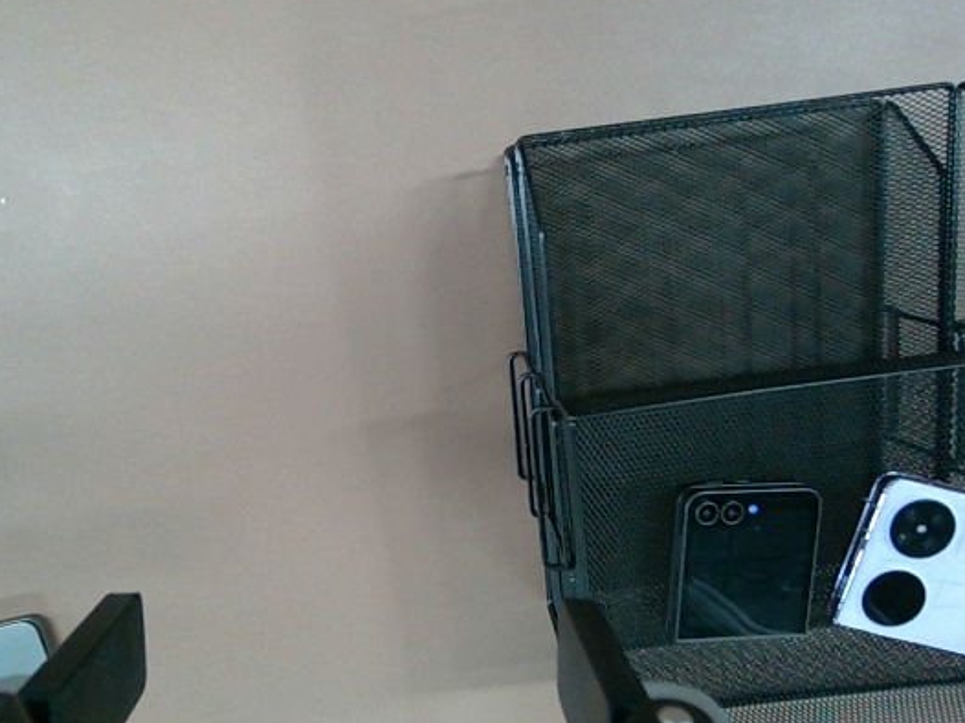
* **true width of the small black phone:** 2.9 inches.
* **the small black phone observed depth:** 14.7 inches.
